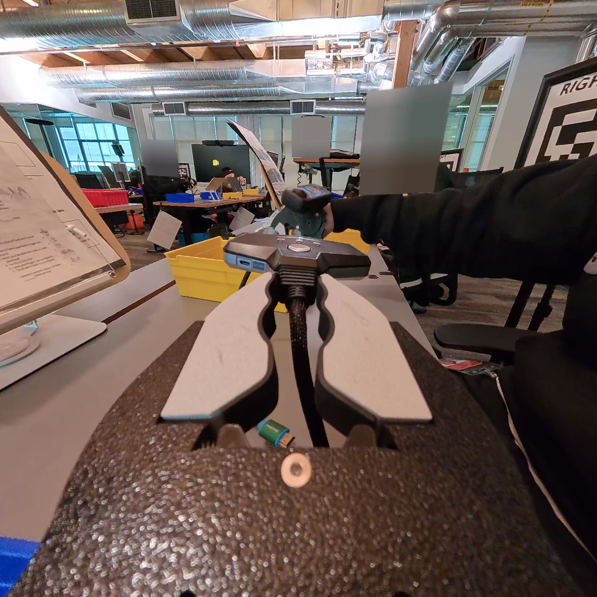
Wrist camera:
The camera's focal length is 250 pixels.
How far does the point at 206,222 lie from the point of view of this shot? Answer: 374.5 cm.
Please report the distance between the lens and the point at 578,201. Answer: 34.1 cm.
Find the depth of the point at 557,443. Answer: 25.2 cm.
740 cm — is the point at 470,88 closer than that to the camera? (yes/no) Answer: Yes.
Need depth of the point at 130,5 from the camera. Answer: 280.8 cm.
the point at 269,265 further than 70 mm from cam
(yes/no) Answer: Yes.
